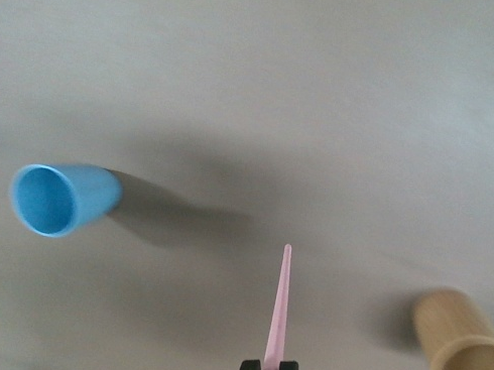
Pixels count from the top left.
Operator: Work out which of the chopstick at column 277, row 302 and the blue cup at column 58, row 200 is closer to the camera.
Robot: chopstick
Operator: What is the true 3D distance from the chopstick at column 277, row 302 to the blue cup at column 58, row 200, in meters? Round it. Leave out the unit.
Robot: 0.40
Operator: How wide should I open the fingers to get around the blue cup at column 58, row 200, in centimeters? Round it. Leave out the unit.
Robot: 7
